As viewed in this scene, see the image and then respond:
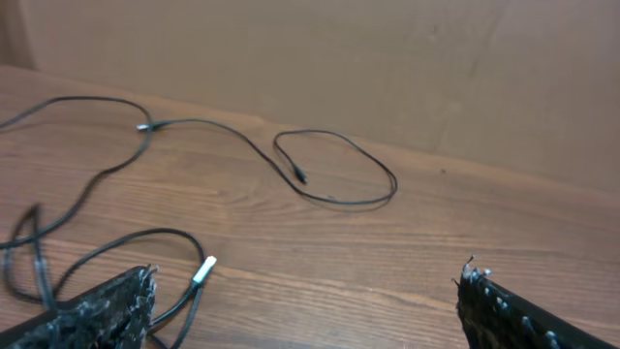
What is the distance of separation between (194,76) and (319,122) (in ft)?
0.851

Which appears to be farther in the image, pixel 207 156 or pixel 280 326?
pixel 207 156

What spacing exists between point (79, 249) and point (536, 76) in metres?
0.765

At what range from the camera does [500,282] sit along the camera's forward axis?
403mm

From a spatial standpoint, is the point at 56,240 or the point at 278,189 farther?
the point at 278,189

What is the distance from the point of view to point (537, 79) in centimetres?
59.6

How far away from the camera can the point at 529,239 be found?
19.39 inches

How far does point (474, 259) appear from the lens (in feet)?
1.406

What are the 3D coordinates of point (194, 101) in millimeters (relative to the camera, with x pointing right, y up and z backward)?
(-234, 148, -631)

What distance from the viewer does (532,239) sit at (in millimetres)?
494

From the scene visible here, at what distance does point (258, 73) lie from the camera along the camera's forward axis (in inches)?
23.59

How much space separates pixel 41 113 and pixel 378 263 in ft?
1.815

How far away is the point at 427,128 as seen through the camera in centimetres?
65.5

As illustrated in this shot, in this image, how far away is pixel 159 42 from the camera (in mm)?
570

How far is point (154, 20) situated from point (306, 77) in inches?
11.25

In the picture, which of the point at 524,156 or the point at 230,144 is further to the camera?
the point at 524,156

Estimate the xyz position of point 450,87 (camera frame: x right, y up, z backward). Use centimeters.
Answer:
(27.1, 16.9, -60.8)

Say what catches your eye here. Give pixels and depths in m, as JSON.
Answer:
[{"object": "plug", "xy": [204, 269], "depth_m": 0.306}, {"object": "plain beige wall", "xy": [388, 58], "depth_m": 0.581}]
